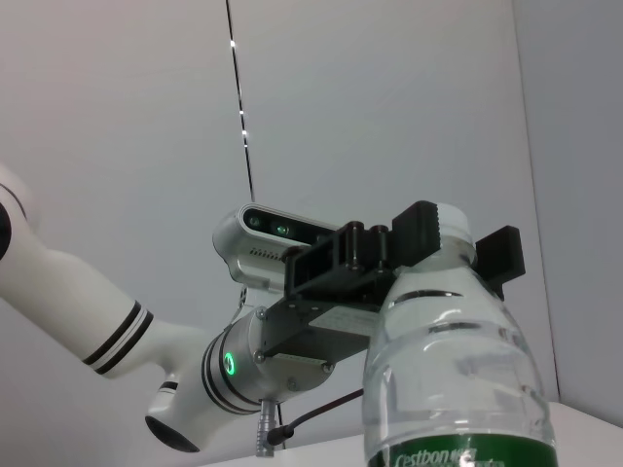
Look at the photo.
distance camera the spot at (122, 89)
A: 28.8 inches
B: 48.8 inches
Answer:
A
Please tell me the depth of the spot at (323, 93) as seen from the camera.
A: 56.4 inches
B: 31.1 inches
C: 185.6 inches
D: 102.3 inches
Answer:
B
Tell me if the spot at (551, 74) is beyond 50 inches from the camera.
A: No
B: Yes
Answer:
A
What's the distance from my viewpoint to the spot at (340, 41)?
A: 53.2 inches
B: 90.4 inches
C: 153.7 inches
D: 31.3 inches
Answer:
D
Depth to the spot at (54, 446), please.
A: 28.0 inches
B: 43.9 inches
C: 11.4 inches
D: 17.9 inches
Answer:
A
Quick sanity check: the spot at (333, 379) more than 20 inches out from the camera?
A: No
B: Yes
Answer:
B
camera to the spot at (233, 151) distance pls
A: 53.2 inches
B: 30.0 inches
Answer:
B
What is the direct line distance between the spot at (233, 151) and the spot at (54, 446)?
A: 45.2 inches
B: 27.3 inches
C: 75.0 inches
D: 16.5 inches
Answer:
D
